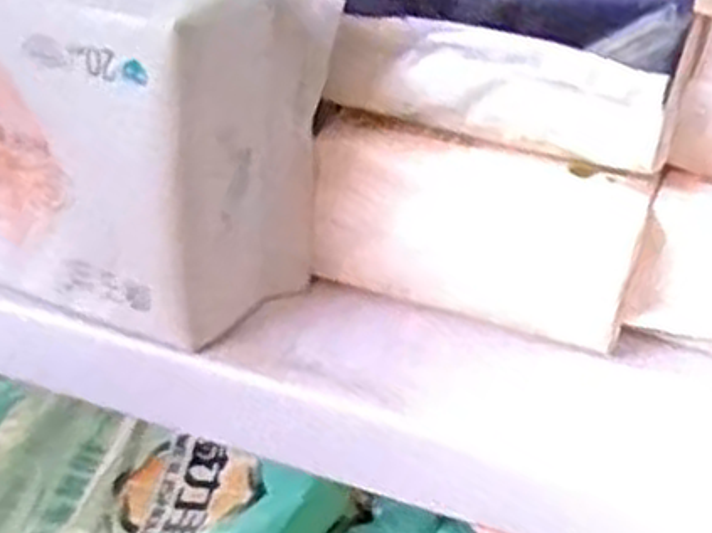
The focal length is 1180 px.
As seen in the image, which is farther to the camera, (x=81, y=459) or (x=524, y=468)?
(x=81, y=459)

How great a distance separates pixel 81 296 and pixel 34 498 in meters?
0.21

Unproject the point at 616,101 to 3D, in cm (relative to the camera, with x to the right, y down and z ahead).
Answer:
(6.3, -4.0, 30.1)

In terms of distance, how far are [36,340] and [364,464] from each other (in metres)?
0.10

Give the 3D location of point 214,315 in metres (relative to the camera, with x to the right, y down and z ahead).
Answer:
(-0.039, 0.013, 0.323)

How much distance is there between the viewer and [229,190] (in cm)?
31.0

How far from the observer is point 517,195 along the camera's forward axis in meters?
0.33

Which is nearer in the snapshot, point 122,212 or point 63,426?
point 122,212

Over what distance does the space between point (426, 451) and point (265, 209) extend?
0.257ft

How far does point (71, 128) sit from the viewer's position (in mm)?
293

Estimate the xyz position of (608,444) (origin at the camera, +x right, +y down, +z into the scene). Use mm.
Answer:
(63, 45, 306)

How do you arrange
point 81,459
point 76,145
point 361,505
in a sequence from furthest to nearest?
point 81,459, point 361,505, point 76,145

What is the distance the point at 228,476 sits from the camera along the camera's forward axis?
1.589ft

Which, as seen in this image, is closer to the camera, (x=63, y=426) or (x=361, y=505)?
(x=361, y=505)

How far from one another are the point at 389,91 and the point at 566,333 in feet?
0.27

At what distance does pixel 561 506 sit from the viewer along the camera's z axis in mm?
305

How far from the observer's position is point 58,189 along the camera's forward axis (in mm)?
306

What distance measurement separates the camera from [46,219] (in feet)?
1.02

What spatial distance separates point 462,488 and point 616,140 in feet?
0.32

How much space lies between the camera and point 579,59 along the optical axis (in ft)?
0.99

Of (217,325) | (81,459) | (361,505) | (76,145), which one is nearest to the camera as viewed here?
(76,145)

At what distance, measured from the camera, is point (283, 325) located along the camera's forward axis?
1.089 ft

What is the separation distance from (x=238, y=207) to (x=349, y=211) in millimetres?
37
